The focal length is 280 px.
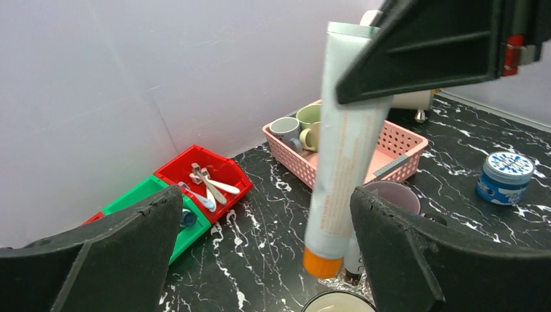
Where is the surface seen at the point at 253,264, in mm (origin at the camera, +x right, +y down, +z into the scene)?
(-29, 182, 482)

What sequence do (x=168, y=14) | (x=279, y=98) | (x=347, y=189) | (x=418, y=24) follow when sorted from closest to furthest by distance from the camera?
(x=418, y=24)
(x=347, y=189)
(x=168, y=14)
(x=279, y=98)

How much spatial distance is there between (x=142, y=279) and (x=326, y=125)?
128 millimetres

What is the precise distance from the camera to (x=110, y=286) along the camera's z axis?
82mm

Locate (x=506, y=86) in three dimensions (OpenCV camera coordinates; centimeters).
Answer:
(59.3, -18.3, 69.7)

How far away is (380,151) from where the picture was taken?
2.103ft

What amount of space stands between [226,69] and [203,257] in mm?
410

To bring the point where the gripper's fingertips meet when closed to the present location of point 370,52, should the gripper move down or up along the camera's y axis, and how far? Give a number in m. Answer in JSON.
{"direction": "up", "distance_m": 0.075}

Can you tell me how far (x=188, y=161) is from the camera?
657mm

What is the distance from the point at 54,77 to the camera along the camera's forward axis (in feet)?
1.649

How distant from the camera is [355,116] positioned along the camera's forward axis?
0.166 meters

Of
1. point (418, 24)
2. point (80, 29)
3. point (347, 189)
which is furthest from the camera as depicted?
point (80, 29)

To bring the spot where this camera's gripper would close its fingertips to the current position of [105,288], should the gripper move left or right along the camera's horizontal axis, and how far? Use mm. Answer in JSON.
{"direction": "left", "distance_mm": 45}

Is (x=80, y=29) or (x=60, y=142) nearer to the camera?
(x=80, y=29)

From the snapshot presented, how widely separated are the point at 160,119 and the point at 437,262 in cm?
63.5

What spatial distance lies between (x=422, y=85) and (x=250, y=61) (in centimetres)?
56.1

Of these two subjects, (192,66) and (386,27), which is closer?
(386,27)

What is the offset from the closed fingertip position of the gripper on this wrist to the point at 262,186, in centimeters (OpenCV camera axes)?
(-1.6, 4.5, 48.1)

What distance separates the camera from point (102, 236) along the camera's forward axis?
0.080 meters

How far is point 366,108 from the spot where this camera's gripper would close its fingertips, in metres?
0.077

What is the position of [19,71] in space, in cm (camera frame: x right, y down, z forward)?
(-43.2, -15.0, 47.8)

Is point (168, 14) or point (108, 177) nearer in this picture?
point (168, 14)

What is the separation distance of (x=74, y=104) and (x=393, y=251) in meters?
0.624

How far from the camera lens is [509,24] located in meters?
0.135

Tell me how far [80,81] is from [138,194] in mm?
241

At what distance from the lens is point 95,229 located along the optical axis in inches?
3.39

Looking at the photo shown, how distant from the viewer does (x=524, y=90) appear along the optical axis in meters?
0.666
